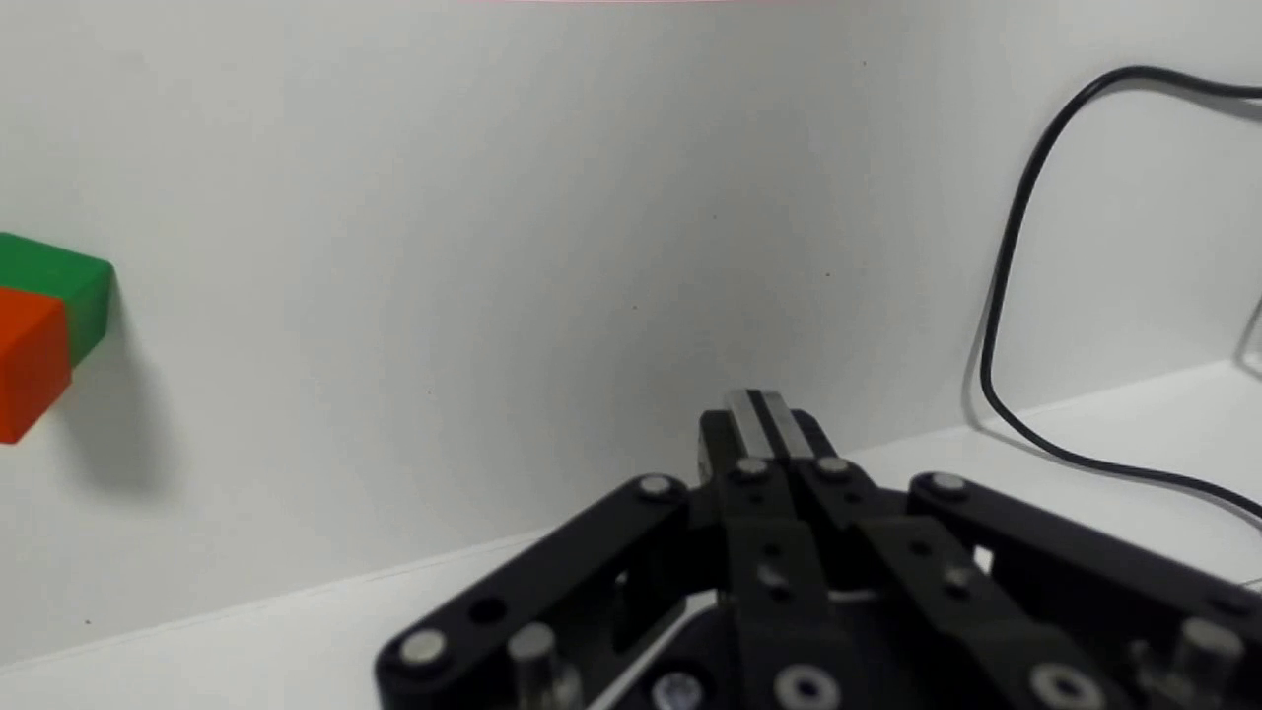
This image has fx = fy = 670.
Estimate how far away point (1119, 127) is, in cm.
40.2
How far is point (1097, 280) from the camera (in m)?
0.459
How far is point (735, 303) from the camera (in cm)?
42.9
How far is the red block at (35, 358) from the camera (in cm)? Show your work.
Actual span ≈ 5.8 cm
Opposite edges: (35, 294), (35, 420)
Span in the image = 420 - 294 = 126 px
Depth = focal length · actual span / span in the image = 670 · 5.8 / 126 = 30.8 cm
